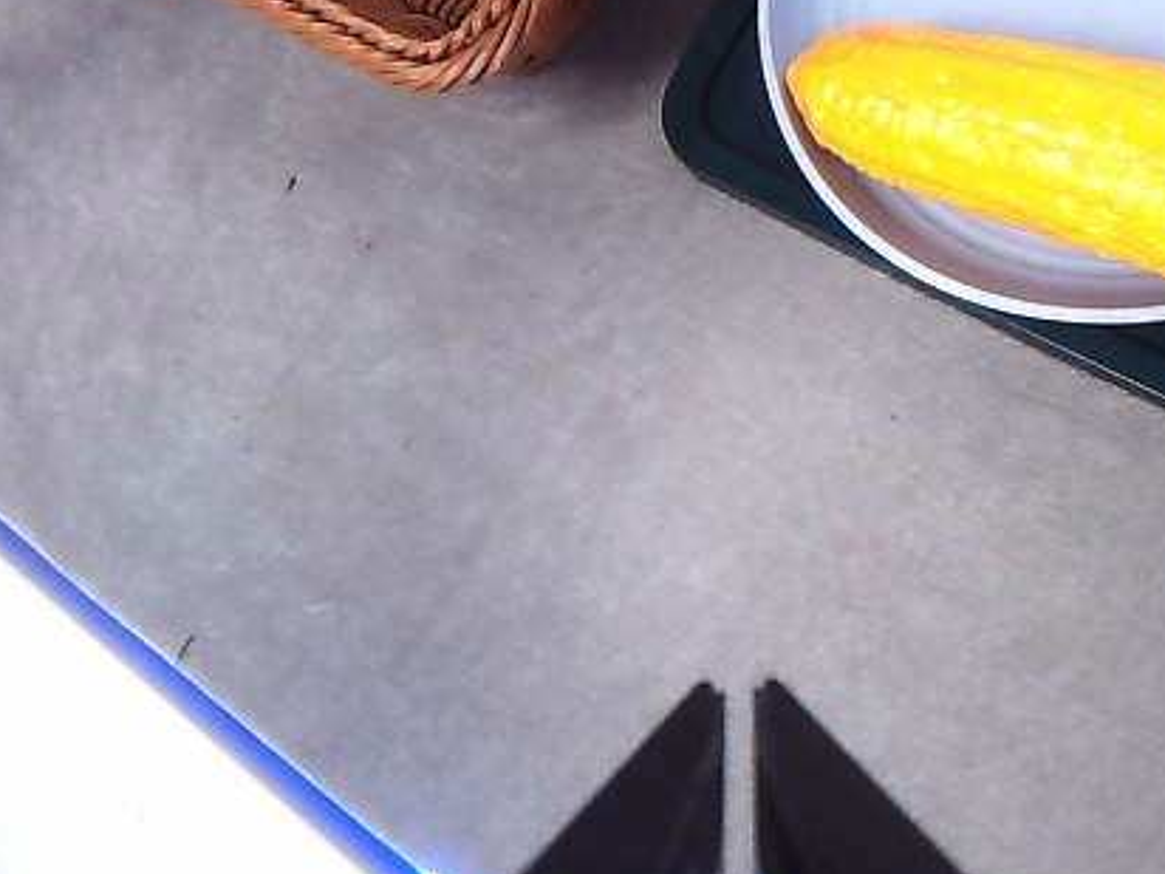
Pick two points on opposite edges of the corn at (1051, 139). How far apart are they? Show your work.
True size: about 4.4 cm
Opposite edges: (1023, 228), (1081, 51)
Size in the image = sqrt((1081 - 1023)^2 + (228 - 51)^2) = 186 px
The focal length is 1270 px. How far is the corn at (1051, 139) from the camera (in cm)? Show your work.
Depth = focal length * true size / size in the image = 1270 * 4.4 / 186 = 30.0 cm
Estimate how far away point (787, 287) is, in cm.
36.8
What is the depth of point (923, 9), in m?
0.37
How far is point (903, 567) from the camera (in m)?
0.34
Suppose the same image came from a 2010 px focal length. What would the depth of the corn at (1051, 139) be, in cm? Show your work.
Depth = focal length * true size / size in the image = 2010 * 4.4 / 186 = 47.5 cm
